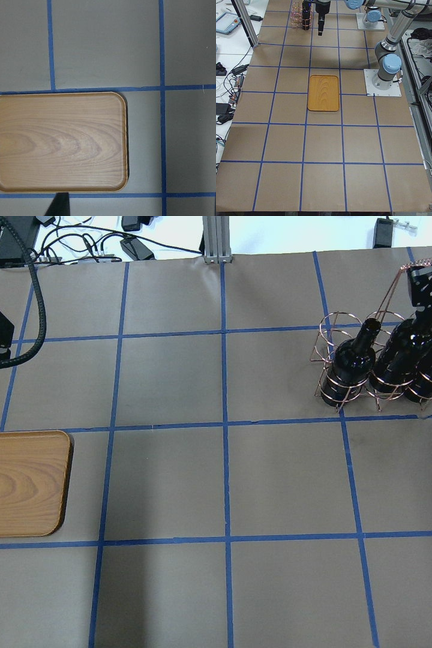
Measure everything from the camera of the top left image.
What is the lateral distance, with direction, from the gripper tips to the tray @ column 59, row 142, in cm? 15 cm left
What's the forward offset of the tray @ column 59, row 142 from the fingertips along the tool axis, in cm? 37 cm
